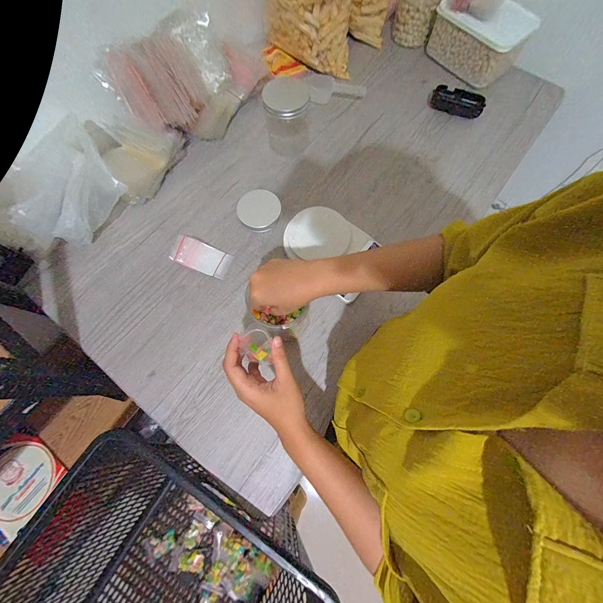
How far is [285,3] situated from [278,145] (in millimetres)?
259

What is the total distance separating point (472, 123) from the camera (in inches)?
24.66

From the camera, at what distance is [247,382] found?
303 mm

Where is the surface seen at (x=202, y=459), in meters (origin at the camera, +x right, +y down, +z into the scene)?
(-0.153, 0.244, 0.427)

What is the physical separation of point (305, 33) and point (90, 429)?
41.44 inches

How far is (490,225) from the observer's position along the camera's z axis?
0.893 feet

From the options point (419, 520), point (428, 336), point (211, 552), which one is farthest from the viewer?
point (211, 552)

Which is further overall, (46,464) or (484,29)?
(46,464)

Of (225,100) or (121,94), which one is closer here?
(121,94)

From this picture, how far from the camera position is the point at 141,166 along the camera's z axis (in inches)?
21.89

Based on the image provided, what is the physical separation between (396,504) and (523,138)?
78.3cm

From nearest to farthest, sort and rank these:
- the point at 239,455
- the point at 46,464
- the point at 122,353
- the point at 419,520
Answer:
the point at 419,520
the point at 239,455
the point at 122,353
the point at 46,464

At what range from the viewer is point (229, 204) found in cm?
57.9

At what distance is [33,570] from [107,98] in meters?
0.96

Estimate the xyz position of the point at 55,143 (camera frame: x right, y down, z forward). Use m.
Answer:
(-0.412, -0.264, 0.461)

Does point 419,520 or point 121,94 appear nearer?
point 419,520

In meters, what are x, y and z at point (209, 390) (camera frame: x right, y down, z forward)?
(-0.153, 0.148, 0.460)

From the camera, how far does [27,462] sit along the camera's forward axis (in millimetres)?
687

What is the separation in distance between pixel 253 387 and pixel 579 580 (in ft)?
0.83

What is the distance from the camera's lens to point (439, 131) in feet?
2.03

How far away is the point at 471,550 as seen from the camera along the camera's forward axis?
0.15 metres

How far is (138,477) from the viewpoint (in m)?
0.68

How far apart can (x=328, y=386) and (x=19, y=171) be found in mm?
601
